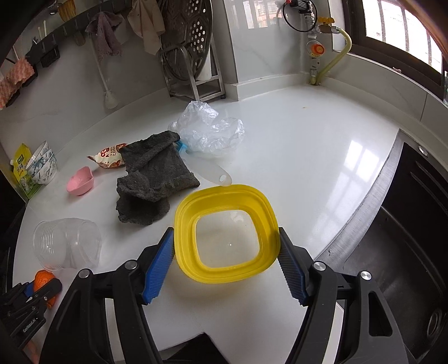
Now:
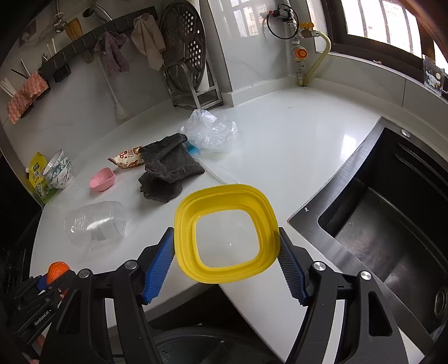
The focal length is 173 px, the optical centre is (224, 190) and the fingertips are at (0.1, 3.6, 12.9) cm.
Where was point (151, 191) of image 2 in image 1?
[130, 209]
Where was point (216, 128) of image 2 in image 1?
[216, 127]
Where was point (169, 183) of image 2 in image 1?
[152, 201]
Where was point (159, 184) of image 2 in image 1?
[140, 201]
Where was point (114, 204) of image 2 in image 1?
[84, 224]
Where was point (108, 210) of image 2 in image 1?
[76, 232]
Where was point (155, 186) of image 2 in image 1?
[135, 203]
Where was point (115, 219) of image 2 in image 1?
[86, 242]
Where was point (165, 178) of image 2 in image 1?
[145, 197]
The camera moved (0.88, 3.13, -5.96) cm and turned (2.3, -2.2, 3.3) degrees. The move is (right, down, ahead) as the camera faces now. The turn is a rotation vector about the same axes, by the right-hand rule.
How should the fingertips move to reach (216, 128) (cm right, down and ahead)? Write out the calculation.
In image 1: (216, 127)
Lens distortion: small
Corrected for the turn = (216, 127) rotated by (-2.3, 2.2, -3.3) degrees = (219, 135)
Parallax in y = 135 - 128 = 7 px, too small to triangulate
Depth ≈ 29.2 cm
Right of the camera ≈ -1.5 cm
Down from the camera ≈ -11.0 cm
Offset = (right, down, depth) - fingertips = (-1.5, -11.0, 29.2) - (0.1, 3.6, 12.9) = (-1.6, -14.6, 16.3) cm
Between the fingers? no
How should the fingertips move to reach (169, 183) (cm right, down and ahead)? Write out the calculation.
In image 1: (152, 201)
Lens distortion: small
Corrected for the turn = (152, 201) rotated by (-2.3, 2.2, -3.3) degrees = (160, 212)
Parallax in y = 212 - 183 = 29 px
Pixels from centre = 212 - 190 = 22 px
Depth = (focal length × move down - pixels from centre × move ahead) / parallax = (173 × 3.13 - 22 × (-5.96)) / 29 = (541.49 - (-131.12)) / 29 = 672.61 / 29 = 23.2 cm
Right of the camera ≈ -7.7 cm
Down from the camera ≈ -1.1 cm
Offset = (right, down, depth) - fingertips = (-7.7, -1.1, 23.2) - (0.1, 3.6, 12.9) = (-7.8, -4.7, 10.3) cm
Between the fingers? no
